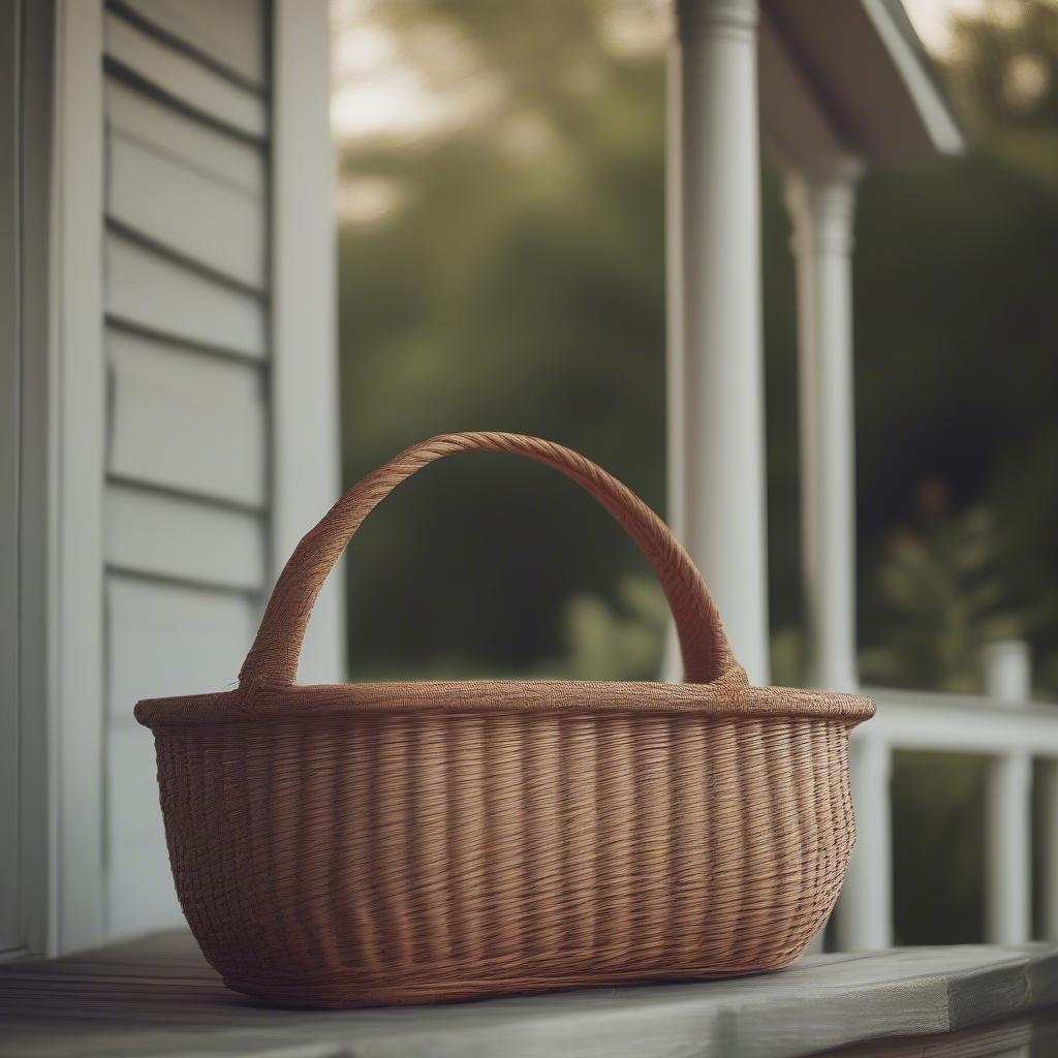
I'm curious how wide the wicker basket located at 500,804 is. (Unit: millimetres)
418

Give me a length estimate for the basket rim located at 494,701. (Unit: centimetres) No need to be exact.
44

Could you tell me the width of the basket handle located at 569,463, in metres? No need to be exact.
0.25

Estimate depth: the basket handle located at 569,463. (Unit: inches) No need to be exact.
58

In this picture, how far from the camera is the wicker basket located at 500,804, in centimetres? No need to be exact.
134

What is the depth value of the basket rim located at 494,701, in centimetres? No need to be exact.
133

